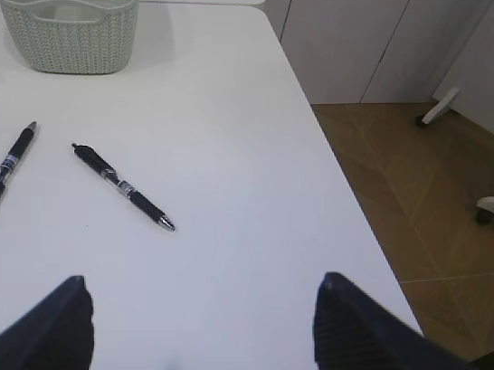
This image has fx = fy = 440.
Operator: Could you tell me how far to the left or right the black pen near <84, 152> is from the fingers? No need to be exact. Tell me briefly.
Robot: Looks like 11 cm to the left.
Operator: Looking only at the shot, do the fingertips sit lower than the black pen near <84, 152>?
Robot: Yes.
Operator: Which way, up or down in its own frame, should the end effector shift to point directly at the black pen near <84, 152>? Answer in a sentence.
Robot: Shift down.
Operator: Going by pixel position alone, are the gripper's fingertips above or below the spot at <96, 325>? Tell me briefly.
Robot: The gripper's fingertips appear above the spot at <96, 325> in the image.
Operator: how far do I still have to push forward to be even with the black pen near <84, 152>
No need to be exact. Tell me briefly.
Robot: About 33 cm, forward only.
